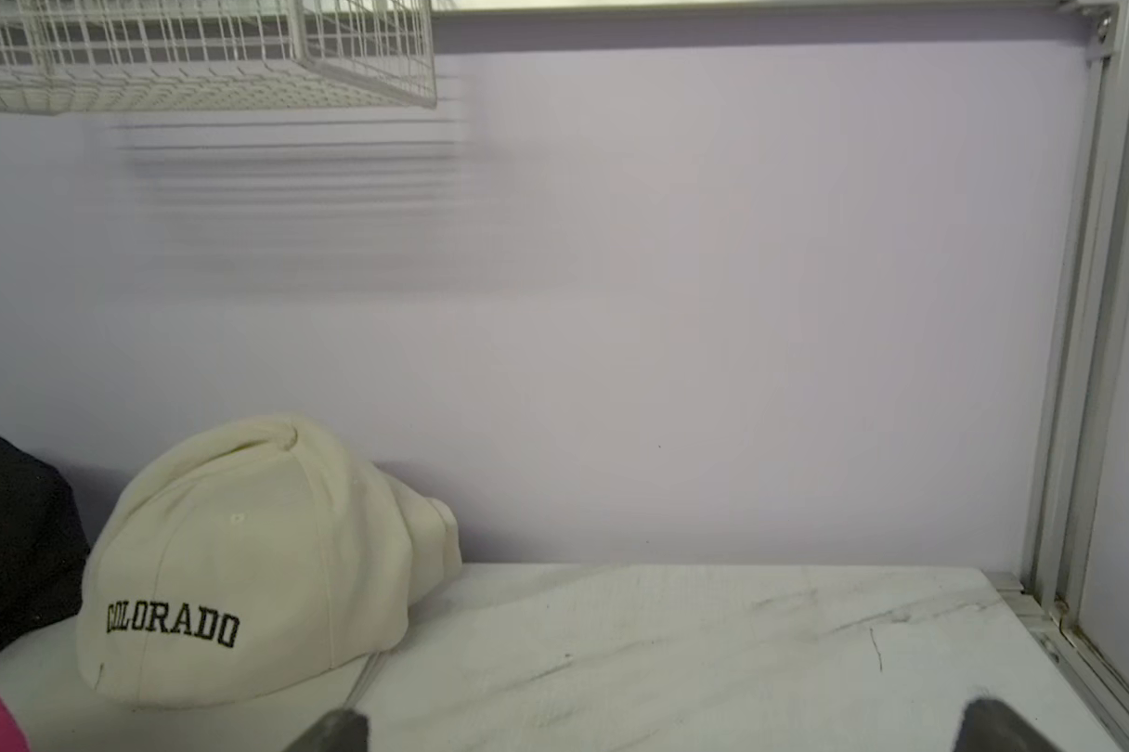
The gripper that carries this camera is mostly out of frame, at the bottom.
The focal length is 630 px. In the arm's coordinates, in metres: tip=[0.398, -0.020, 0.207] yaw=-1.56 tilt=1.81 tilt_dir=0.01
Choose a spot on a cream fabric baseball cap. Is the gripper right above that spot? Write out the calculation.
Cream fabric baseball cap: pixel (264, 559)
Spot straight below the gripper: below the picture
Offset right in the picture ≈ -0.221 m
Offset up in the picture ≈ 0.230 m
Picture right, in the arm's axes = (cos(yaw), sin(yaw)) = (cos(-1.56), sin(-1.56)) = (0.011, -1.000)
Picture up, in the arm's axes = (-sin(yaw), cos(yaw)) = (1.000, 0.011)
Move = offset right · picture right + offset up · picture up = -0.221 · (0.011, -1.000) + 0.230 · (1.000, 0.011) = (0.228, 0.224) m
New position = tip + move = (0.398, -0.020) + (0.228, 0.224) = (0.626, 0.204) m
Distance to move = √(0.228² + 0.224²) = 0.320 m
Lined up (within 0.02 m)? 0.320 ≥ 0.02, so no
